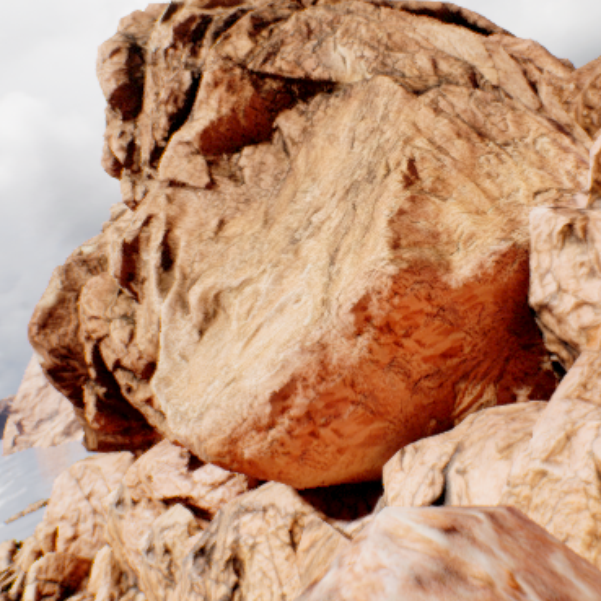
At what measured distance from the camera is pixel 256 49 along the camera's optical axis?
21.7 m

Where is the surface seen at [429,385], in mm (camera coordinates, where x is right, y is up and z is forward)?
(3770, -2377, 15353)

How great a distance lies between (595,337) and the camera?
476 inches

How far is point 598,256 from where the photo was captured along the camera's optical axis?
13094mm

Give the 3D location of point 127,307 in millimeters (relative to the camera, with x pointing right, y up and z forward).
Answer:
(-7175, -68, 23505)

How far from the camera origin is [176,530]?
3052 centimetres

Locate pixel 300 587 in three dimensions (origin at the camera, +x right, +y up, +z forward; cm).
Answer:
(12, -740, 1532)

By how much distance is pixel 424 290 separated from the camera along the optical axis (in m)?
14.3

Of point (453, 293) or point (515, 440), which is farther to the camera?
point (453, 293)

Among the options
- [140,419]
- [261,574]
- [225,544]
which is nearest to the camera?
[261,574]

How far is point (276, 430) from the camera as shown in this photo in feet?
46.8

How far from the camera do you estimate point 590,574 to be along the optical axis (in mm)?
5605

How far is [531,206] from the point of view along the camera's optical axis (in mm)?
15878

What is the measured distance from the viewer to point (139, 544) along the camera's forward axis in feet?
112

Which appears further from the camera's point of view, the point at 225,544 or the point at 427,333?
the point at 225,544

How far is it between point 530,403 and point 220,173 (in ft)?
46.5

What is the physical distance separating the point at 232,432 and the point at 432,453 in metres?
5.07

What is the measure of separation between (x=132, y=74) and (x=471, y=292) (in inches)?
742

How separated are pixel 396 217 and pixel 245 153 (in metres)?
8.78

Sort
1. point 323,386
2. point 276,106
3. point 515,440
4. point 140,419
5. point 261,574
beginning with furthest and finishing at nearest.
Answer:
point 140,419 → point 276,106 → point 261,574 → point 323,386 → point 515,440

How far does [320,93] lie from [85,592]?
40.4 meters

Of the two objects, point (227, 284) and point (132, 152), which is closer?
point (227, 284)

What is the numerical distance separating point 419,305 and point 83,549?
147 ft
